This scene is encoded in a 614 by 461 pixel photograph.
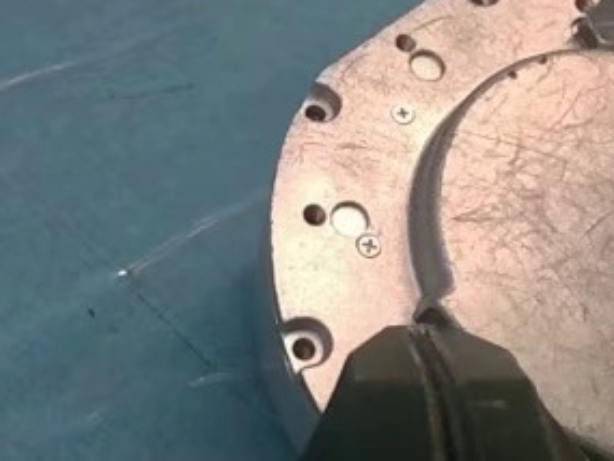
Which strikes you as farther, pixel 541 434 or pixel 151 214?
pixel 151 214

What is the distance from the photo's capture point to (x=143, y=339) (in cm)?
15.1

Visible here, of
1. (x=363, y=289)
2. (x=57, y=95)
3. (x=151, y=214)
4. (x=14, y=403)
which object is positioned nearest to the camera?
(x=363, y=289)

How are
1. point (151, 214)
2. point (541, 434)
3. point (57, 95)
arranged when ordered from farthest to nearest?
point (57, 95) → point (151, 214) → point (541, 434)

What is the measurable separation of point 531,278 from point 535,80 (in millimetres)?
35

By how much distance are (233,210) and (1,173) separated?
0.05 metres

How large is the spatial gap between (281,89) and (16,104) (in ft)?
0.20

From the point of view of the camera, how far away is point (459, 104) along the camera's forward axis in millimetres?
132

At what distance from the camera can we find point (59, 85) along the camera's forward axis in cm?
19.6

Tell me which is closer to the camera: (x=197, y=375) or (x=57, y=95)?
(x=197, y=375)

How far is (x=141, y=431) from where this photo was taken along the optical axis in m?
0.14

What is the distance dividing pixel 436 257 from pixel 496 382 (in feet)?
0.13

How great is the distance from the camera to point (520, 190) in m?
0.12

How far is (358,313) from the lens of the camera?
0.12 meters

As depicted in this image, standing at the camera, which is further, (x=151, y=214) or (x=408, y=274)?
(x=151, y=214)

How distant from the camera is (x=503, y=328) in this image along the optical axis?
10.8 cm

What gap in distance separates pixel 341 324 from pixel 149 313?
53mm

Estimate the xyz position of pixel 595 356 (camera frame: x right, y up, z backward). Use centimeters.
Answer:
(3.7, -1.6, -10.7)

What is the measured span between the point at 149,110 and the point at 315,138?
73mm

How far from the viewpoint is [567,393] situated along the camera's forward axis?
0.10 m

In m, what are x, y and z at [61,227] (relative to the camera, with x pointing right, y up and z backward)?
(-0.048, 0.000, -0.167)

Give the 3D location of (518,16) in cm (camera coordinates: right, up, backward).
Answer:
(3.6, 3.7, -14.6)

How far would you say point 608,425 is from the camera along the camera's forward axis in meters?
0.10
